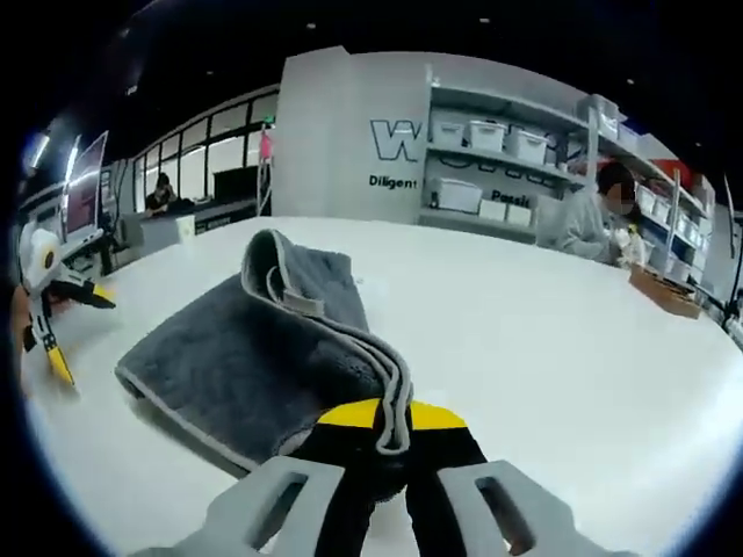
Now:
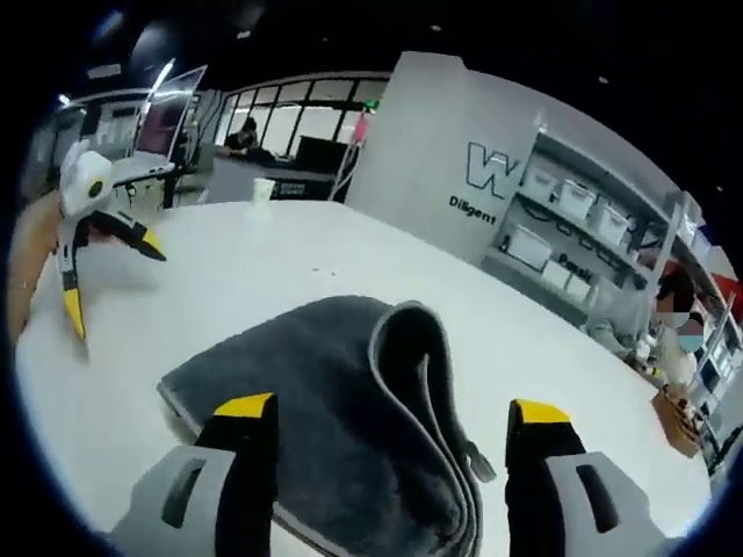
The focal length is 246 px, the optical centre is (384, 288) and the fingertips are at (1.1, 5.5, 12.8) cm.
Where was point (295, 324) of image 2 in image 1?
[216, 294]
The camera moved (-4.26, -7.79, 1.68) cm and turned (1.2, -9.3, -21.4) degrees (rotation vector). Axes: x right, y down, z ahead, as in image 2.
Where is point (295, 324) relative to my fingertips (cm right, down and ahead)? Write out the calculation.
Same point in image 1: (216, 294)
Lens distortion: too large to triangulate
Estimated depth ≈ 21.3 cm
Right of the camera ≈ -8.2 cm
Down from the camera ≈ 3.2 cm
Offset = (right, down, depth) - fingertips = (-8.2, 3.2, 21.3) - (1.1, 5.5, 12.8) = (-9.3, -2.3, 8.5) cm
Between the fingers? no
